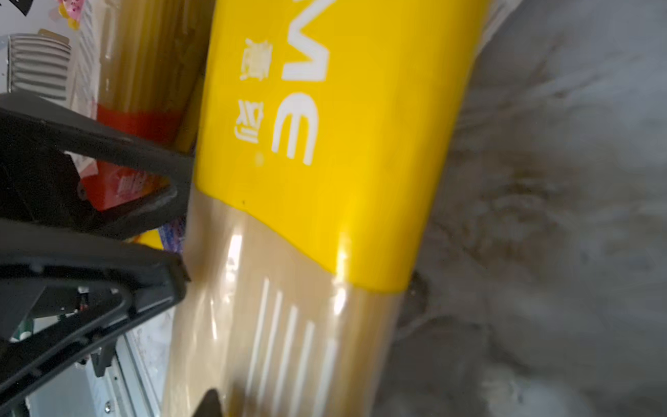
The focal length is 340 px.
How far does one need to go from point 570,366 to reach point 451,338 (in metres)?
0.026

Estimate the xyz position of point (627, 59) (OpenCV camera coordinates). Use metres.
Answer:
(0.062, -0.030, 0.086)

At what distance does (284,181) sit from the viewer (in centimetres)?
7.2

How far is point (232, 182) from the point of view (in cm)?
9.0

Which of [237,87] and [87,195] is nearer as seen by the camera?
[237,87]

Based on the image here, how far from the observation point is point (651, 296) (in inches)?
3.24

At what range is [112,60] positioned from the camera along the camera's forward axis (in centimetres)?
12.1

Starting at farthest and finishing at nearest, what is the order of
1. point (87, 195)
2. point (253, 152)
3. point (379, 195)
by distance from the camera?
point (87, 195), point (253, 152), point (379, 195)

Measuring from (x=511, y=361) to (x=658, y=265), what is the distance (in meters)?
0.036

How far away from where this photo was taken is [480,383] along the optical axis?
101mm

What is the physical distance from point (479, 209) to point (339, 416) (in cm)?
6.5

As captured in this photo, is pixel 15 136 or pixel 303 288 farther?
pixel 15 136

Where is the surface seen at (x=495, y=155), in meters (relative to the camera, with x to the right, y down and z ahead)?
(0.042, -0.013, 0.101)

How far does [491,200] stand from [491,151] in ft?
0.041

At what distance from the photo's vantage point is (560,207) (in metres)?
0.092

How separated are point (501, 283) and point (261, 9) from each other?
89 mm

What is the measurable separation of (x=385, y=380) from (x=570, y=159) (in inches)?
3.13

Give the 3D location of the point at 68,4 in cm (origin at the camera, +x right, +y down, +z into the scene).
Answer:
(-29.6, -21.4, 34.2)

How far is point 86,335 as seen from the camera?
86 millimetres

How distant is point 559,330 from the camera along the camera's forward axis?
9.1cm

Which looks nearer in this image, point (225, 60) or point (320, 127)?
point (320, 127)

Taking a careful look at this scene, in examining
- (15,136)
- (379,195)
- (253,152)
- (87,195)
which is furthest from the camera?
(87,195)

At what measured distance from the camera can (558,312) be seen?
9.2 centimetres
